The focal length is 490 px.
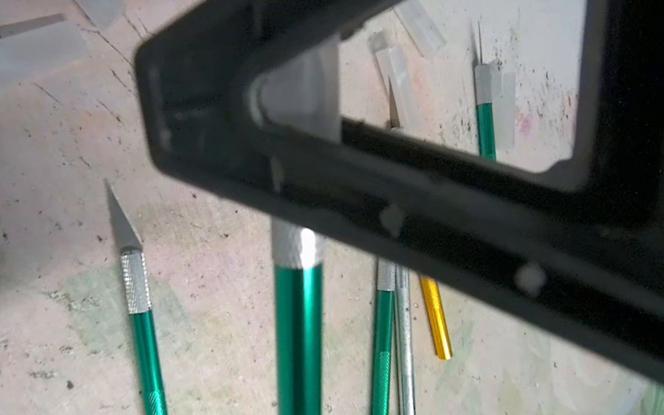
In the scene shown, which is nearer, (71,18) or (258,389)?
(71,18)

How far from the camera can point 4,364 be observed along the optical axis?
14.6 cm

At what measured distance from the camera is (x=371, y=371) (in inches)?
9.09

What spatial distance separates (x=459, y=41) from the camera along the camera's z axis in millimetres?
274

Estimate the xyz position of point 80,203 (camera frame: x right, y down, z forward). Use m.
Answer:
(-0.085, -0.001, 0.161)

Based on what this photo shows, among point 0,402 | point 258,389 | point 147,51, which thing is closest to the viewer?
point 147,51

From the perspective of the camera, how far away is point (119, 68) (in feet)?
0.56

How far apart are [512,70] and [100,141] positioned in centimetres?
23.5

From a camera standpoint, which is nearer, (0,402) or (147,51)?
(147,51)

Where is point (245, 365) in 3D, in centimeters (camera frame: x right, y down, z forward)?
(-3.6, 5.9, 19.3)

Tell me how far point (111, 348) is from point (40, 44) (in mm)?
97

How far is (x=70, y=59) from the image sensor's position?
0.525ft

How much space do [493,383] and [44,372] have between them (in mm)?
231

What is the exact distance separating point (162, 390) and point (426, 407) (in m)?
0.14

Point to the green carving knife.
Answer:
[299,366]

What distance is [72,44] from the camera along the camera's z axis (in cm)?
16.0

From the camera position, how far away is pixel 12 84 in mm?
150

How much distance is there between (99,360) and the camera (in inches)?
6.40
